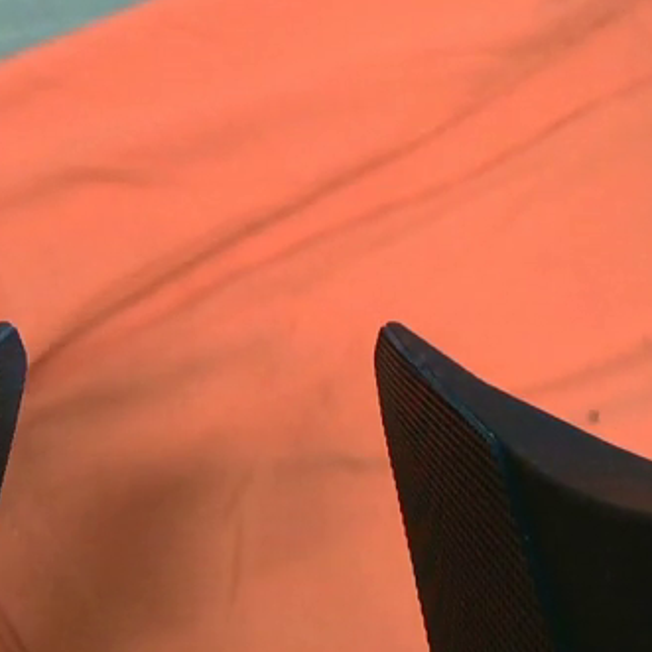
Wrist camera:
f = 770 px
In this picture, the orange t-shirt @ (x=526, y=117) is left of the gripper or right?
Right
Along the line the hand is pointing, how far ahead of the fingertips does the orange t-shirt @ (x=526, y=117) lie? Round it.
12 cm
